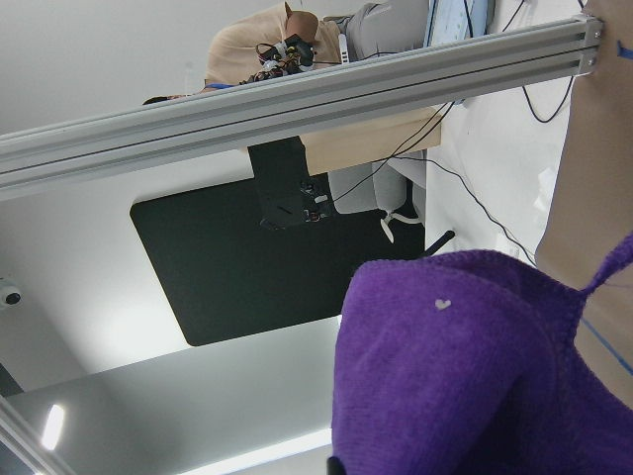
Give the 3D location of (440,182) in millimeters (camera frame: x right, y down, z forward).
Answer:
(376, -164, 1400)

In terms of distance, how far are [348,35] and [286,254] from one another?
159.5 centimetres

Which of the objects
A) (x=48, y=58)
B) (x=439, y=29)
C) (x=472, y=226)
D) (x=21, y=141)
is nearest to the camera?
(x=21, y=141)

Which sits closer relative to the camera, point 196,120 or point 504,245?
point 196,120

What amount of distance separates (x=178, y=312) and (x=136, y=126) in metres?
2.778

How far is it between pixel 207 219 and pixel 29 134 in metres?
2.263

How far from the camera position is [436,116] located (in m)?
1.282

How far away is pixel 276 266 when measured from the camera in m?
2.961

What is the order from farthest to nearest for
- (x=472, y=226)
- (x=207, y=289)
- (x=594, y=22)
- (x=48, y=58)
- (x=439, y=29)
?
(x=207, y=289)
(x=48, y=58)
(x=472, y=226)
(x=439, y=29)
(x=594, y=22)

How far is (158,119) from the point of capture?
48.0cm

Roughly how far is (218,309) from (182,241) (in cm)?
58.9

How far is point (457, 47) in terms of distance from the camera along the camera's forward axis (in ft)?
1.694

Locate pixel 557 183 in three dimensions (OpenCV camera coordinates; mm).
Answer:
(363, -80, 693)

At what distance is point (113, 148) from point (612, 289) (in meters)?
0.668

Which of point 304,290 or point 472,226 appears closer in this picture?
point 472,226

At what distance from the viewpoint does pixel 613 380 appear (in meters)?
0.681

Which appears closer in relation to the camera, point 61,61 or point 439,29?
point 439,29

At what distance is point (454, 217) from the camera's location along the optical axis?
1.364m

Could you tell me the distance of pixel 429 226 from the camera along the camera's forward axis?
1.594 metres

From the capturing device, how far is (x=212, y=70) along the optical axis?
1698 millimetres

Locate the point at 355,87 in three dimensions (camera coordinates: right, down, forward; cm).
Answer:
(4.2, -16.6, 51.2)

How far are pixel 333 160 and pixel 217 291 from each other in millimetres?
1954

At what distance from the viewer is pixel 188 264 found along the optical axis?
287.2 centimetres
